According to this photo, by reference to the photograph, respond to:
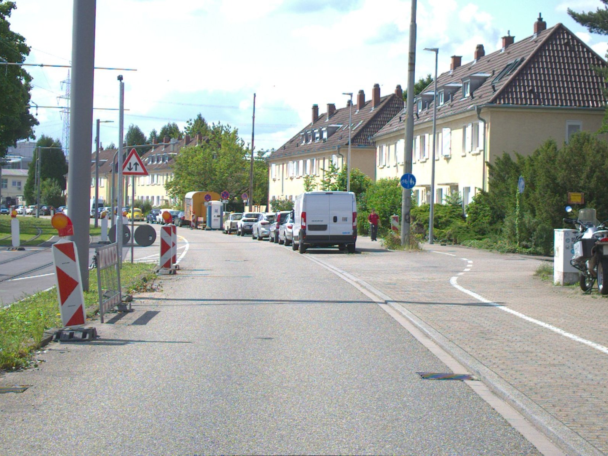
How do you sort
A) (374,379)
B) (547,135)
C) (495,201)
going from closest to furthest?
(374,379), (495,201), (547,135)

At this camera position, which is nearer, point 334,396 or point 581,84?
point 334,396

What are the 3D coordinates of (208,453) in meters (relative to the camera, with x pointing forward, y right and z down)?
(8.18, -0.60, 1.41)

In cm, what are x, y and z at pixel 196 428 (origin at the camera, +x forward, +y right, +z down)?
(900, -74, 138)

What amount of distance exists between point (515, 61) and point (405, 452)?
2314 inches

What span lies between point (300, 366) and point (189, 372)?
1.13 meters

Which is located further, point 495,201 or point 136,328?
point 495,201

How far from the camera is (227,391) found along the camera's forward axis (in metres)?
10.9

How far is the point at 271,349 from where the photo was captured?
14324mm

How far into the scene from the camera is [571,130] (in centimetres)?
5789

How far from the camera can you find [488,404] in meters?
10.4

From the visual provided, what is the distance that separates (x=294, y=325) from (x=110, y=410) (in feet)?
25.0

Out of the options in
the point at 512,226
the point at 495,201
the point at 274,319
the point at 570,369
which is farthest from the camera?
the point at 495,201

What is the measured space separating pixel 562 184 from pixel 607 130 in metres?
11.8

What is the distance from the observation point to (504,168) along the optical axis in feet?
180

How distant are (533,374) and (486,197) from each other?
4362cm

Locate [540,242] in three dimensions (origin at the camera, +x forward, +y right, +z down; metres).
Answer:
(47.82, 8.69, 0.54)

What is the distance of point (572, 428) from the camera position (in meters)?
9.09

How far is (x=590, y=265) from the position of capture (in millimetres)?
22912

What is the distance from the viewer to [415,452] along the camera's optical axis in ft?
27.4

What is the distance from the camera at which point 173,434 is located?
897cm

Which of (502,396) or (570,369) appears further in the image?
(570,369)

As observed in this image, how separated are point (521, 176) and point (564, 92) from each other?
6.54 meters
